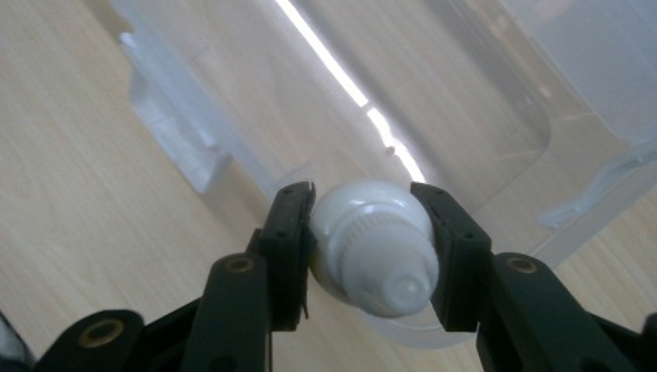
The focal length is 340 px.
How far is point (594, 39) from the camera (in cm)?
24.5
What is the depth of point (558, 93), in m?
0.243
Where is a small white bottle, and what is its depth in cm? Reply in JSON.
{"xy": [372, 242], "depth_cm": 7.3}
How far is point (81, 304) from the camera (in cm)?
23.5
